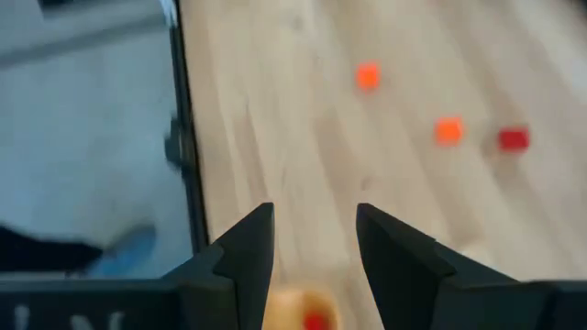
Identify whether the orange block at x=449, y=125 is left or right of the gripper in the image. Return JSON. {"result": "right"}
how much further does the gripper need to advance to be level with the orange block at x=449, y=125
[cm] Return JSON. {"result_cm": 35.9}
